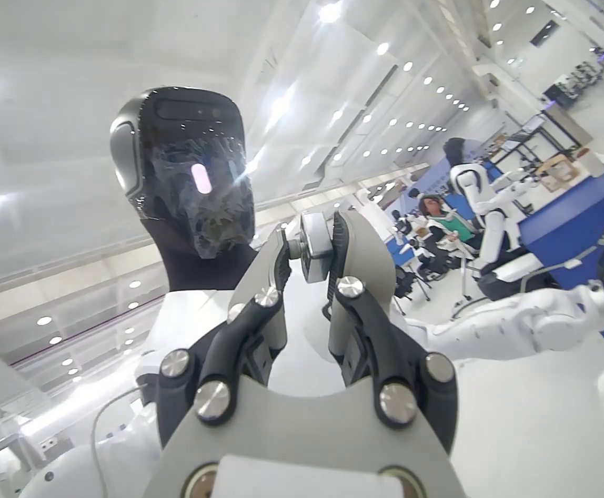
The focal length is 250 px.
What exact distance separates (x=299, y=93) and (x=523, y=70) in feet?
20.98

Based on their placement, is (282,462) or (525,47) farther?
(525,47)

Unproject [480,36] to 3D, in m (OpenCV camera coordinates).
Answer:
(4.608, -5.443, 5.724)

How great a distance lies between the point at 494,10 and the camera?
5048 millimetres

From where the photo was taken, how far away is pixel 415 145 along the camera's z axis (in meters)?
7.67

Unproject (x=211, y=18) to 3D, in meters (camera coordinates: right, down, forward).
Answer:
(-1.028, -2.659, 2.619)

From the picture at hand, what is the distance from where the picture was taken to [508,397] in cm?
170.4

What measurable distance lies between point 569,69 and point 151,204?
875.8 cm

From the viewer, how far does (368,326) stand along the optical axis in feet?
0.26

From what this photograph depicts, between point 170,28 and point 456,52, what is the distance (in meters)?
6.89

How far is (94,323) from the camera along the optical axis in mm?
4543

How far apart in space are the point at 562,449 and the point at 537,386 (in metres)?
0.52

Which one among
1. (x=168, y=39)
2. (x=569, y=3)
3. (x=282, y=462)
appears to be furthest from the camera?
(x=569, y=3)

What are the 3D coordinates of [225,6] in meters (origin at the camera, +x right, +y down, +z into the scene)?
(-0.866, -2.806, 2.599)

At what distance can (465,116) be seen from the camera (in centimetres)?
729.6

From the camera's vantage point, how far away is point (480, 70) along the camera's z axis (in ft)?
20.81

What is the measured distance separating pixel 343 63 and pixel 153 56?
313.2cm

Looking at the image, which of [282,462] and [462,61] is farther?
[462,61]

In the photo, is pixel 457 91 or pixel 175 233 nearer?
pixel 175 233

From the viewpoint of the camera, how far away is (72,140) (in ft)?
8.78

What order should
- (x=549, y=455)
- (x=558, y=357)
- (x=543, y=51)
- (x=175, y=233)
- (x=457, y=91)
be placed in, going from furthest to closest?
1. (x=457, y=91)
2. (x=543, y=51)
3. (x=558, y=357)
4. (x=549, y=455)
5. (x=175, y=233)

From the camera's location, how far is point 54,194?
9.744 feet

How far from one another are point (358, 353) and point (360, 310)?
0.01m
